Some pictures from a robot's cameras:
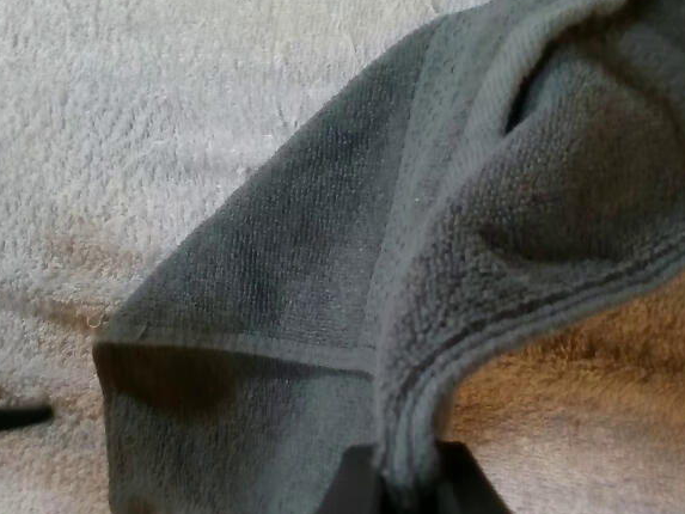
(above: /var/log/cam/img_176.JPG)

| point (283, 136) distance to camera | 308 mm |
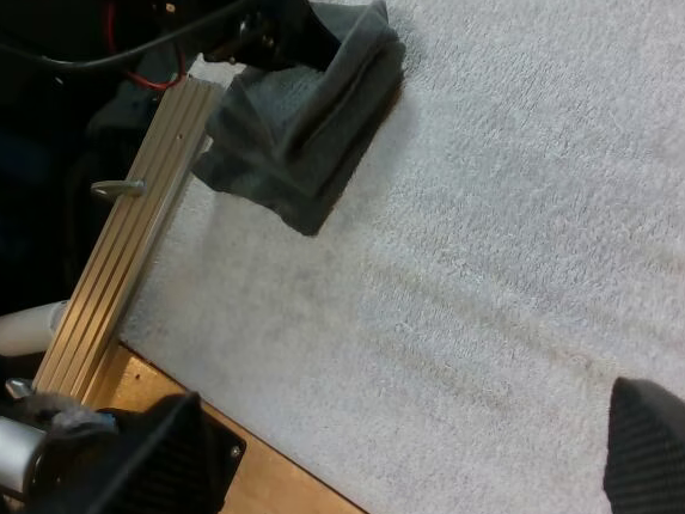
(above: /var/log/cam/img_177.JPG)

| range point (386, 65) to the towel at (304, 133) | 83 mm |
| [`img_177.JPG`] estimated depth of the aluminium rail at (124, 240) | 728 mm |
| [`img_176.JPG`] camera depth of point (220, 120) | 319 mm |
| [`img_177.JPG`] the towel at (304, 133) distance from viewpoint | 549 mm |
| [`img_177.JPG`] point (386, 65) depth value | 559 mm |
